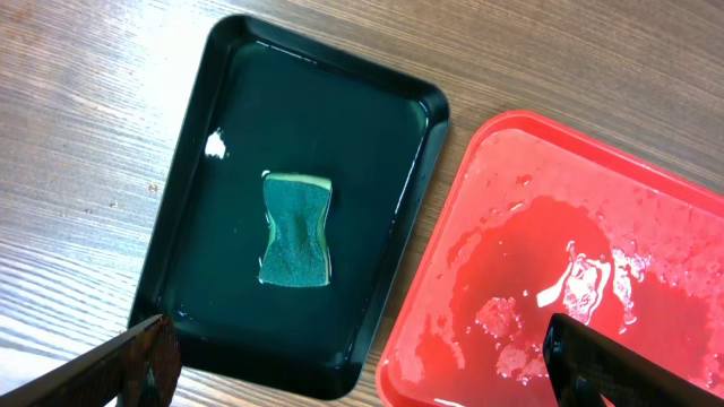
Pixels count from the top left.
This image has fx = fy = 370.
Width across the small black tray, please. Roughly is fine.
20 centimetres
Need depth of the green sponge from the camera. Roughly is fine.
29 centimetres
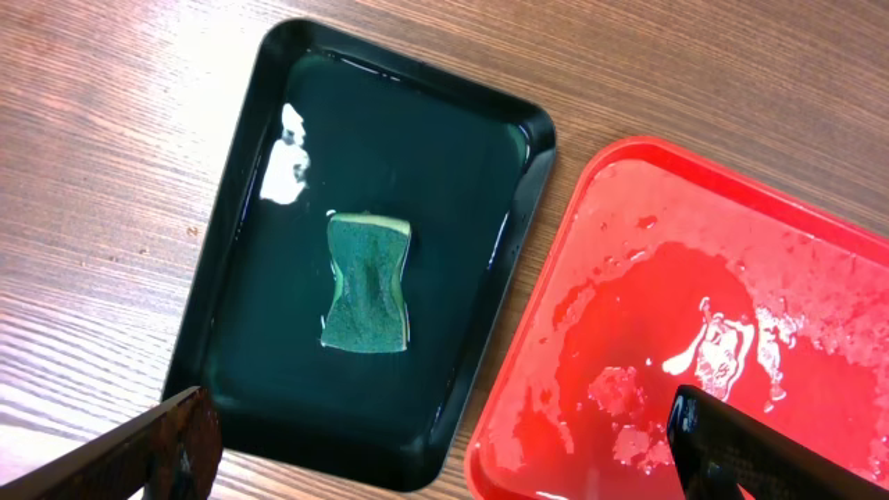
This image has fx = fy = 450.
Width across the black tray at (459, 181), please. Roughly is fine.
20 centimetres
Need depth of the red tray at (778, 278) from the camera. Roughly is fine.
35 centimetres
